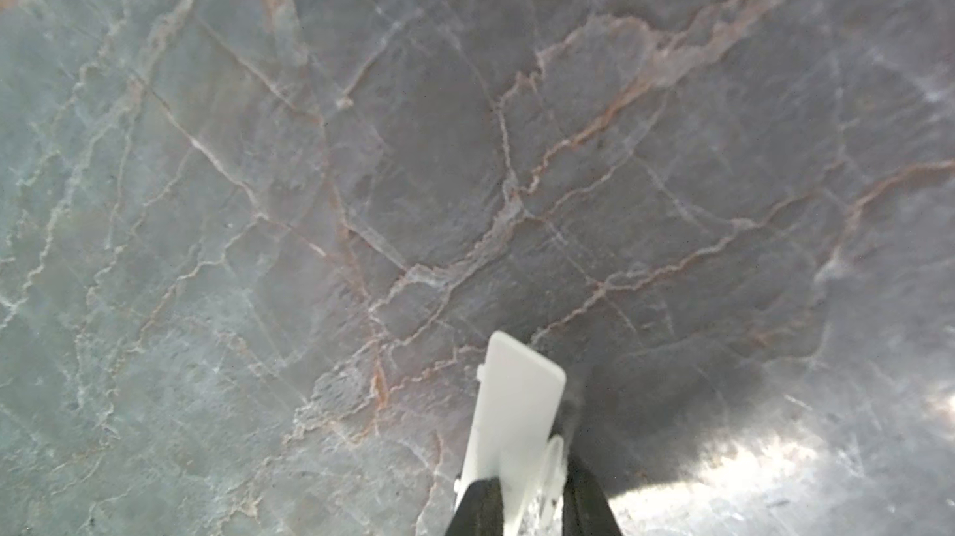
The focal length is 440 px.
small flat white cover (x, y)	516,404
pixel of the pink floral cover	Not in this picture.
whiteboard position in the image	Can't see any whiteboard.
